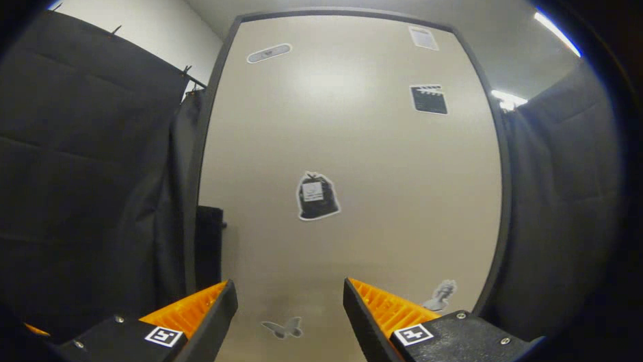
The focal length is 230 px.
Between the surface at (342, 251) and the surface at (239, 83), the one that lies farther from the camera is the surface at (239, 83).
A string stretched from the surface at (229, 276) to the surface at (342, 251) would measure 0.131 m.
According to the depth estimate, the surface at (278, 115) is 0.228 m from the camera.
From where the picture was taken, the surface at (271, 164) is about 0.222 m away.
